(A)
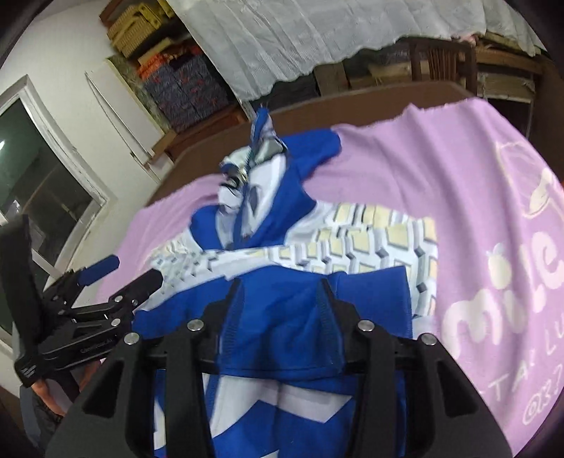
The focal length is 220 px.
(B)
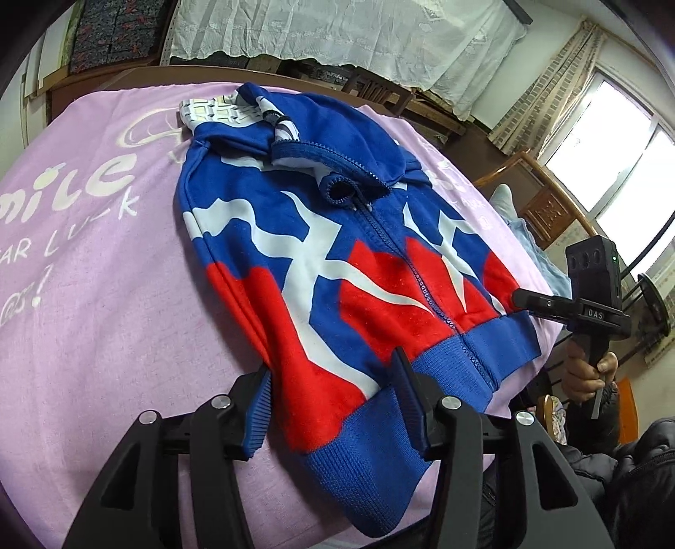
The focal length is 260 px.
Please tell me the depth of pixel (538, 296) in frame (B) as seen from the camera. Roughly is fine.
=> 20 centimeters
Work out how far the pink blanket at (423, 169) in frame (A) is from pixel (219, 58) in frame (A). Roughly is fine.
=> 105 centimeters
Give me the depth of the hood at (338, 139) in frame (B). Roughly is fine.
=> 26 centimeters
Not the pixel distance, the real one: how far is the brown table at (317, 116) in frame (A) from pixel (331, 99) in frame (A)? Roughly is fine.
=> 10 centimeters
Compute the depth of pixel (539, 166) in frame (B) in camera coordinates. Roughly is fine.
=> 72 centimeters
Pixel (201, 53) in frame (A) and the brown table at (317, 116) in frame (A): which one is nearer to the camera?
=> The brown table at (317, 116) in frame (A)
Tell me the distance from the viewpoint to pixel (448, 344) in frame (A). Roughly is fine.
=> 11 centimeters
